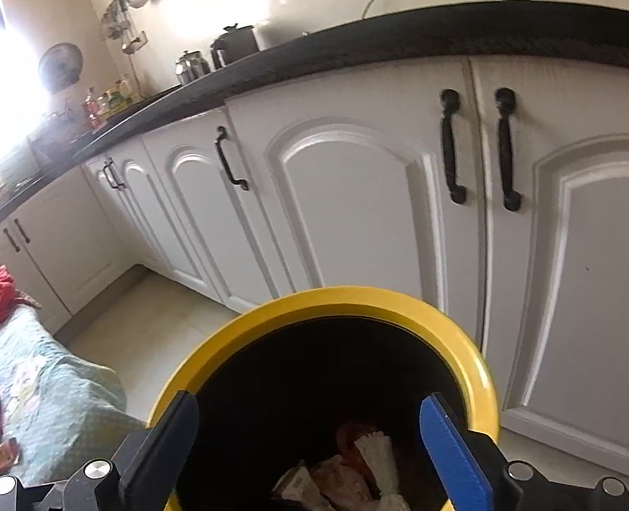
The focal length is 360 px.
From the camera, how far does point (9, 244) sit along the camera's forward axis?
1.118 metres

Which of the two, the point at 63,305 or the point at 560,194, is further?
the point at 63,305

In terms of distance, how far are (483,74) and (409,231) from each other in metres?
0.228

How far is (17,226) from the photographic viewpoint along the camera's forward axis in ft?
3.748

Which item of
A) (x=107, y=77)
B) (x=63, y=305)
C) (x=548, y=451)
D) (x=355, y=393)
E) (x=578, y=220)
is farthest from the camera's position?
(x=107, y=77)

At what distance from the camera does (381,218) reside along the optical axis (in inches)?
18.46

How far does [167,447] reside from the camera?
80mm

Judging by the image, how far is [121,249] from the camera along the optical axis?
1547 mm

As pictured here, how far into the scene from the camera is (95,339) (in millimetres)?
1339

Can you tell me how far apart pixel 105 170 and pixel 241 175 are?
825mm

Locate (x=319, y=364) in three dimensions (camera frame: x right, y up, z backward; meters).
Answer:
(0.006, -0.112, -0.354)

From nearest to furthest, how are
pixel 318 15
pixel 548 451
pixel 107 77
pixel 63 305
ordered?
pixel 548 451 < pixel 318 15 < pixel 63 305 < pixel 107 77

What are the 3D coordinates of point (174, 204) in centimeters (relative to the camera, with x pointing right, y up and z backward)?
(-37.0, 14.4, -89.7)

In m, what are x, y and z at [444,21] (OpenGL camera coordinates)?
(0.114, 0.214, -0.254)

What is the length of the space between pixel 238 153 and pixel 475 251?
406 mm

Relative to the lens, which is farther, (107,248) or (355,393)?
(107,248)

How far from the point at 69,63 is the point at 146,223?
4.590ft

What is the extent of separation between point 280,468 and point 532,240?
389 mm

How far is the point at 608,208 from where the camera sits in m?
0.251

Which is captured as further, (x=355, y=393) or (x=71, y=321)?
(x=71, y=321)

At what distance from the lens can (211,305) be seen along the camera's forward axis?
1277 mm

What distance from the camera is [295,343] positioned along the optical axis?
1.122 ft

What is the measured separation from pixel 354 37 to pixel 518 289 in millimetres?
337
